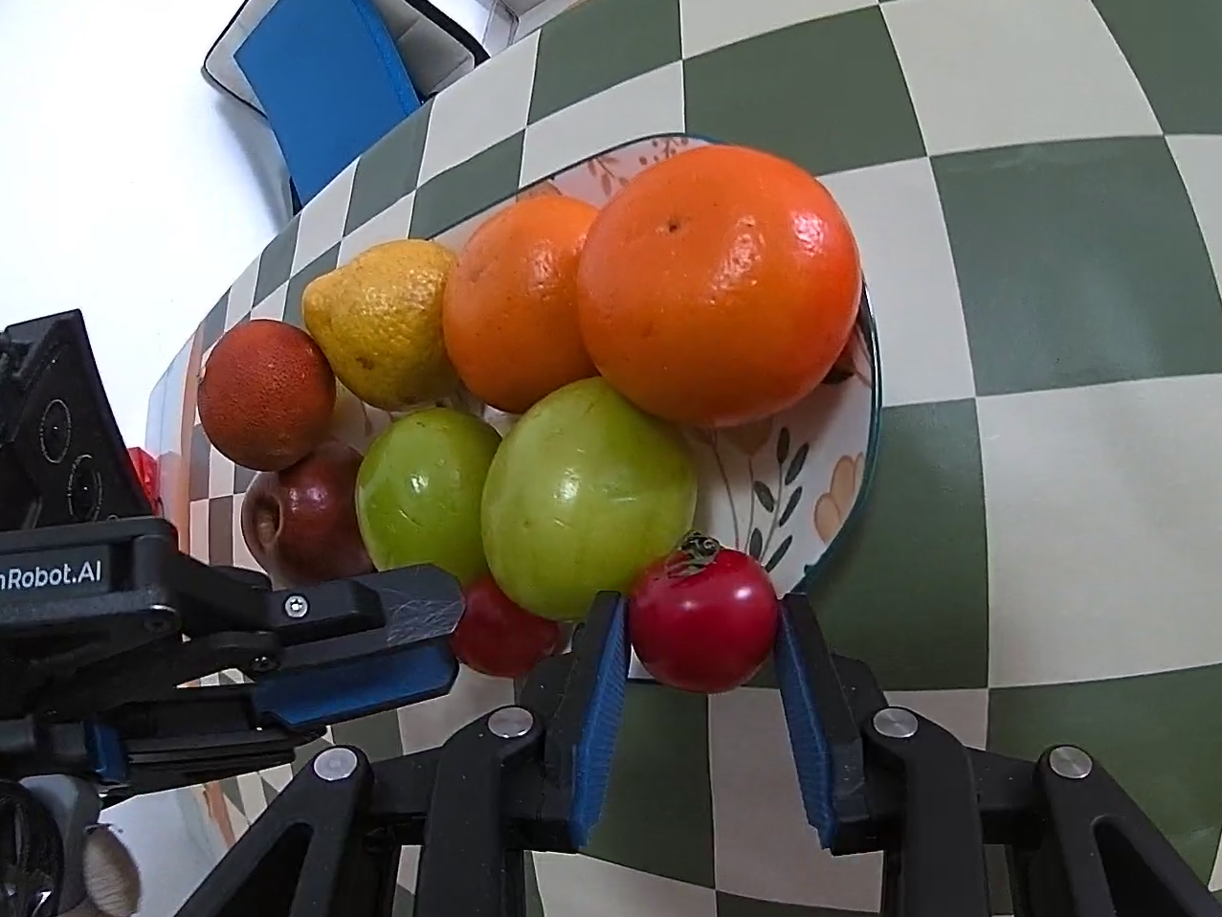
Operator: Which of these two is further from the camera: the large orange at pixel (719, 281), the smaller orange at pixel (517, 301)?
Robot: the smaller orange
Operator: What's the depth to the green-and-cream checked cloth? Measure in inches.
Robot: ~5 in
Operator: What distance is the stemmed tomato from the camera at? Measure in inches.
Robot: ~4 in
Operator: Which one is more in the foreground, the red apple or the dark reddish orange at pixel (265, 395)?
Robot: the dark reddish orange
